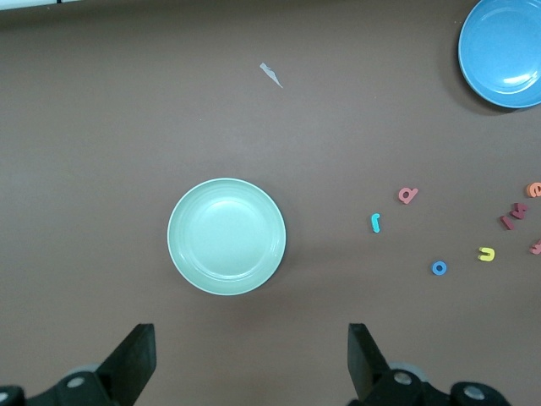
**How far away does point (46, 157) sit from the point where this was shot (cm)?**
56.3 cm.

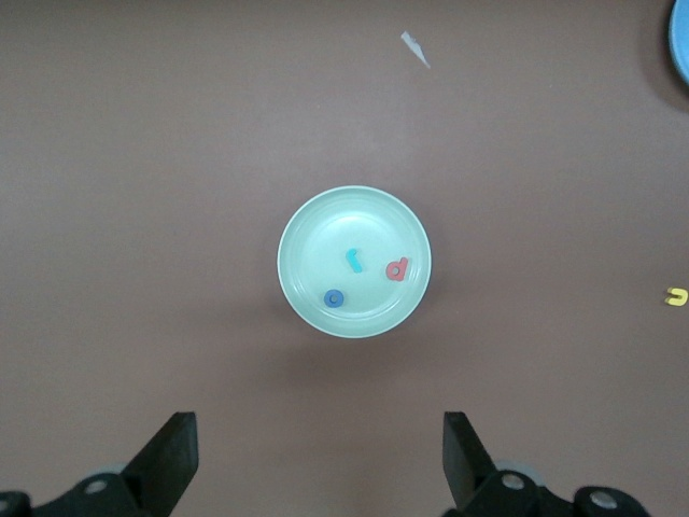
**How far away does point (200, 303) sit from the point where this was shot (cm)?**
56.6 cm.

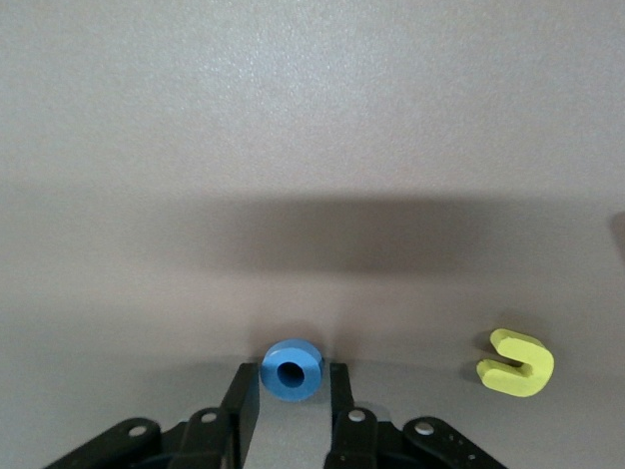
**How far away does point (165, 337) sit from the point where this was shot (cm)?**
16.1 cm.

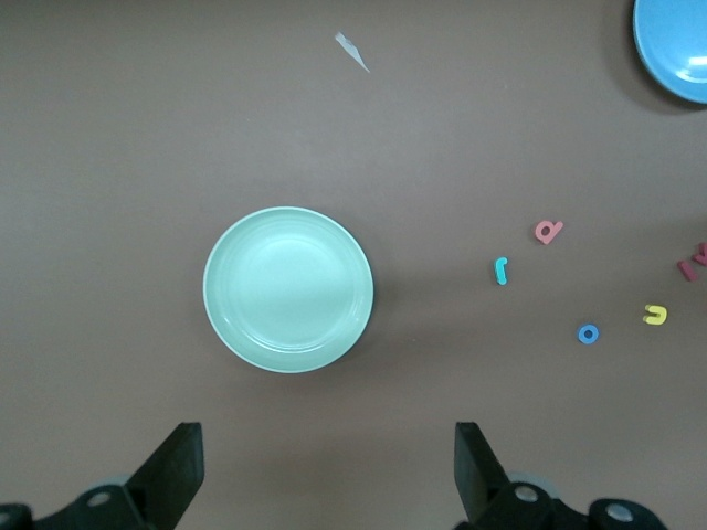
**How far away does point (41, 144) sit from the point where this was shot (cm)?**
49.7 cm.

